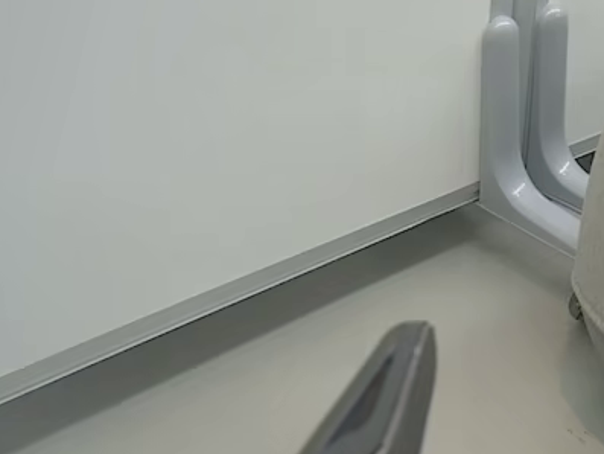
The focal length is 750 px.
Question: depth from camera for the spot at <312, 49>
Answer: 549 mm

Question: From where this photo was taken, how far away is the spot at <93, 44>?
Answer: 475 mm

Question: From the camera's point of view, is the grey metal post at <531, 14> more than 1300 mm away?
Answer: no

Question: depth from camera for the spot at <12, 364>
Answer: 534 mm

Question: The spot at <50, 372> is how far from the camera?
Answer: 552 mm

